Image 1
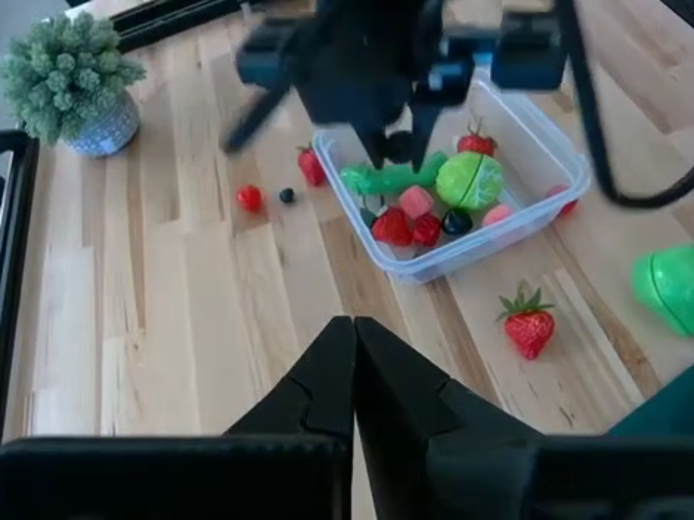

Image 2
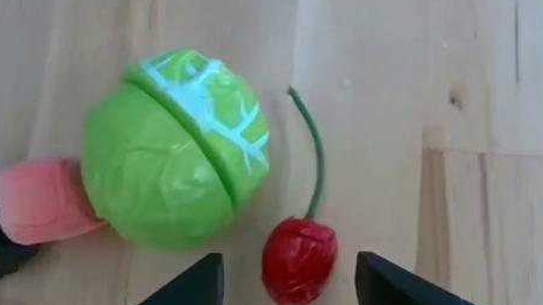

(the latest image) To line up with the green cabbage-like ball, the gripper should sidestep left.
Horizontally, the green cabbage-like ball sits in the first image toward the right.
